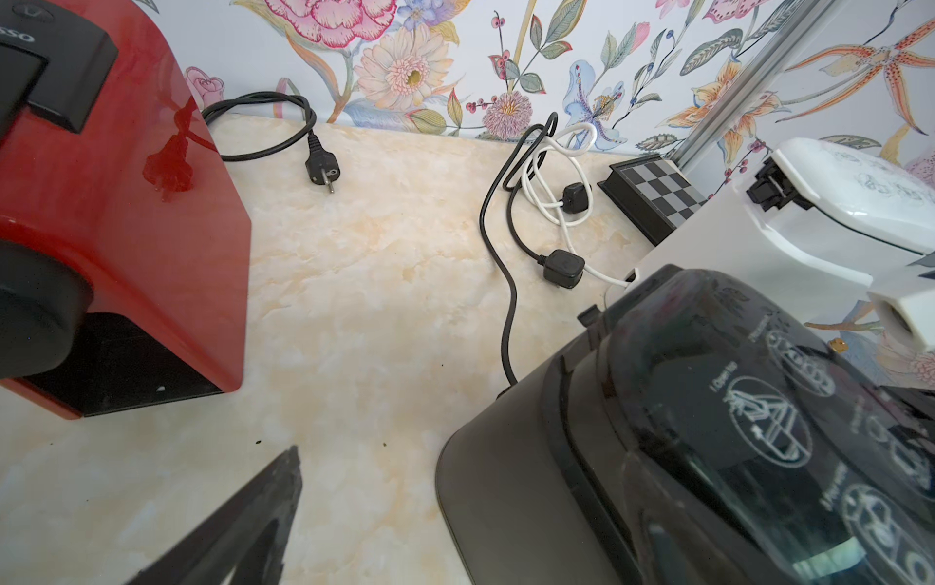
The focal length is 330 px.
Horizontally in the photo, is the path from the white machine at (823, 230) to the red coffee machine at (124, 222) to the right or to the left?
left
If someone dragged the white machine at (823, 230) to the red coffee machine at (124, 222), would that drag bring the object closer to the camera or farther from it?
closer
